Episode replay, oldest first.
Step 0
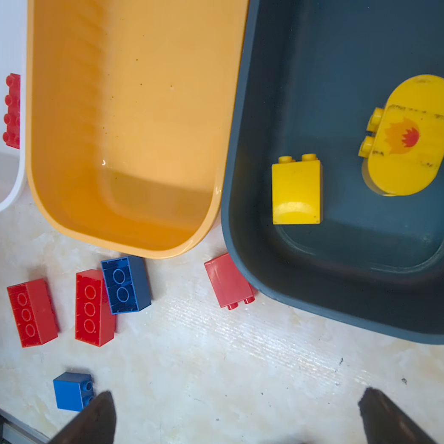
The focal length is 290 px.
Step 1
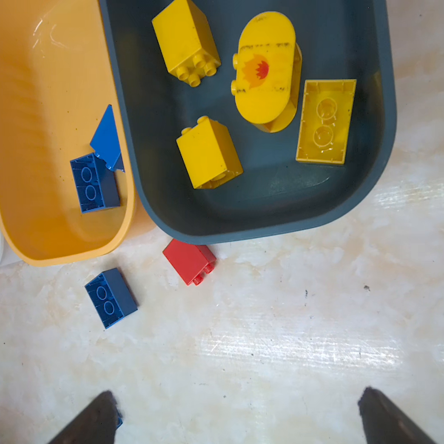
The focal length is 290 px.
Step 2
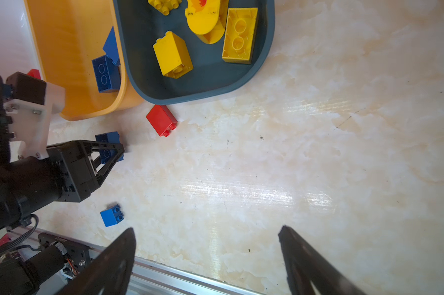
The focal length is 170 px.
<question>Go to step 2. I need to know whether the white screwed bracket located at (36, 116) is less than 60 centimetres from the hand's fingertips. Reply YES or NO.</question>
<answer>YES</answer>
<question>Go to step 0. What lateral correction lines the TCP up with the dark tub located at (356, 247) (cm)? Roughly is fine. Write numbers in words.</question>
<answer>nine centimetres right</answer>
